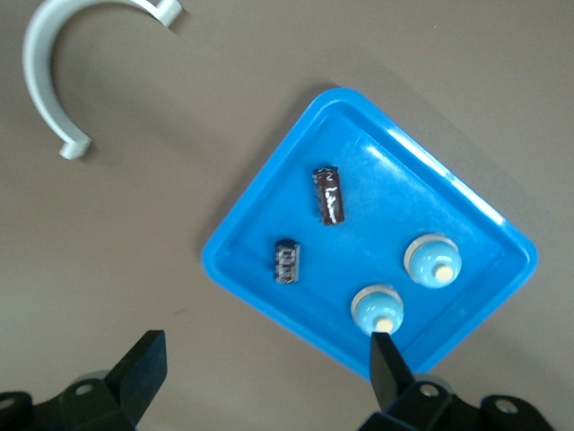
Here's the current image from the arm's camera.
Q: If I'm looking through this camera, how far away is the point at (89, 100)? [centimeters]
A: 37.1 cm
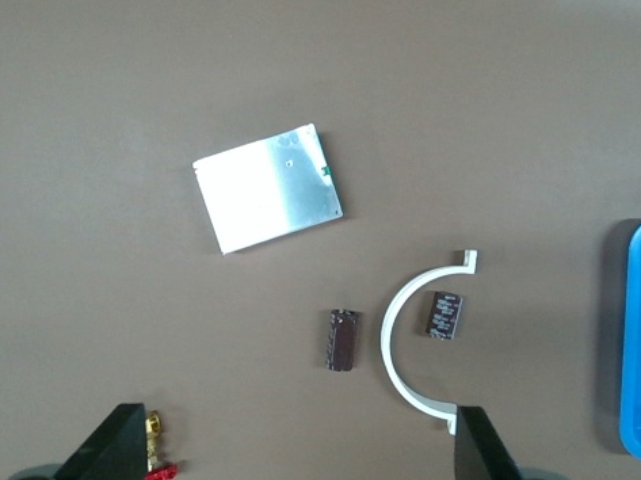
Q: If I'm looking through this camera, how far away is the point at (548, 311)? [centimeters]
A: 57.6 cm
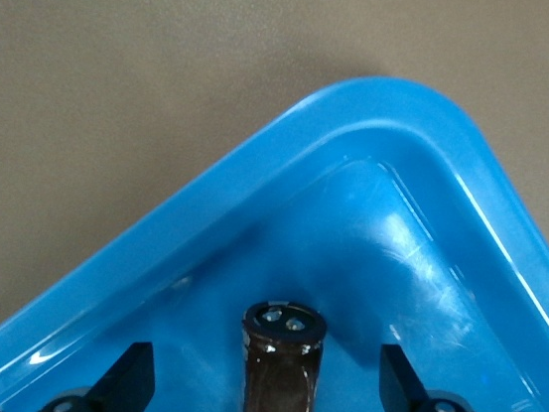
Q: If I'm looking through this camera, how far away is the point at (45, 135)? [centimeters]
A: 14.5 cm
